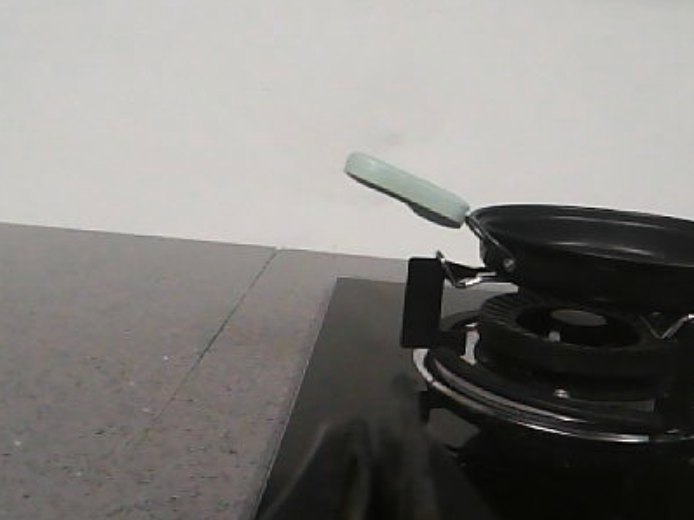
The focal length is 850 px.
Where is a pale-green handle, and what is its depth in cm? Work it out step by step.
Location: (405, 187)
Edges: (348, 160), (465, 219)
Span in pixels = √((465 - 348)² + (219 - 160)²) = 131 px
Physical span ≈ 6.4 cm
Depth = focal length · physical span / span in pixels = 850 · 6.4 / 131 = 41.5 cm
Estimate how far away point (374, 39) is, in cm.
69.7
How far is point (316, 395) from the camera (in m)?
0.437
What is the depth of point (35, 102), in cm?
71.7
